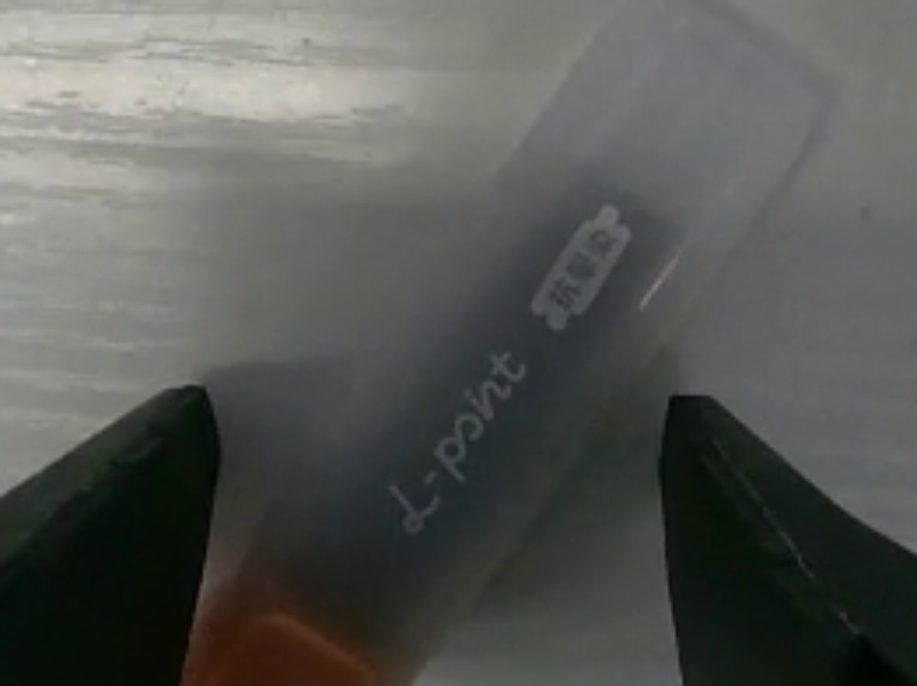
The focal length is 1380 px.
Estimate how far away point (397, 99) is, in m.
0.14
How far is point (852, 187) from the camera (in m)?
0.14
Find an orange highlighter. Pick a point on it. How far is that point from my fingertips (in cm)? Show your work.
Where the fingertips would meet: pixel (432, 429), depth ~ 14.9 cm
Orange highlighter: pixel (684, 120), depth ~ 14.3 cm
Ahead = object depth - fingertip depth = 14.3 - 14.9 = -0.6 cm
Right of the fingertips ~ 2.6 cm
Down from the fingertips ~ -3.3 cm
Straight-line distance = sqrt(ahead**2 + right**2 + down**2) = sqrt((-0.6)**2 + 2.6**2 + (-3.3)**2) = 4.2 cm
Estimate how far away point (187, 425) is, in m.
0.14
